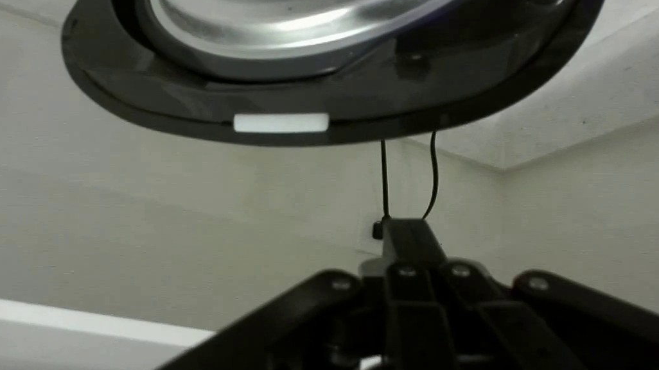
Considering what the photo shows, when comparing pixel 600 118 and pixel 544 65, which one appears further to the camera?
pixel 600 118

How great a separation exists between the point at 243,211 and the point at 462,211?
0.37 meters

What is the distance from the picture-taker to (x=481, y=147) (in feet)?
2.69

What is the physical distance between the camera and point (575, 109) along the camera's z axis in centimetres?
72.9

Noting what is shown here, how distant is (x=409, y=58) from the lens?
0.15m

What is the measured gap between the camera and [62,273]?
1.776 ft

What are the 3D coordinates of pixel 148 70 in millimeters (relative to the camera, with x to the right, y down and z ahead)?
(-73, -46, 190)

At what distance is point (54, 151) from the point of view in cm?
57.0

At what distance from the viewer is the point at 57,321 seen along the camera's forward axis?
0.27 m

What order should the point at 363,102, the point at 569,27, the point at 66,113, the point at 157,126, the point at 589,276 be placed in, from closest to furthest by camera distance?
the point at 569,27, the point at 363,102, the point at 157,126, the point at 66,113, the point at 589,276

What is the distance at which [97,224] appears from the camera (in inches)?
22.46

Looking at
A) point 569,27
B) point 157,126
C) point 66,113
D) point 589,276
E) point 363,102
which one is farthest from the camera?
point 589,276

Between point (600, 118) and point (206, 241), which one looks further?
point (600, 118)

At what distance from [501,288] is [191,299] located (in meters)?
0.53

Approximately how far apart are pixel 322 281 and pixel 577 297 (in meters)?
0.06

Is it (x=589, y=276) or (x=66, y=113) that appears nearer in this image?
(x=66, y=113)

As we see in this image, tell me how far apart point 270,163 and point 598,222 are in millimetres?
461

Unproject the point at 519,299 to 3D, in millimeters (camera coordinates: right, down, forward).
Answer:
(47, 29, 118)

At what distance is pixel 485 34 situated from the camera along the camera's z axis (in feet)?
0.49

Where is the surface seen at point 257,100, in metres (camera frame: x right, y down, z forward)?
(-0.027, -0.032, 0.179)

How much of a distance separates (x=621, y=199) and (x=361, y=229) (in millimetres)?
348

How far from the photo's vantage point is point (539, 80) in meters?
0.15

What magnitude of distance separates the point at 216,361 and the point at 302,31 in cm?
12.7
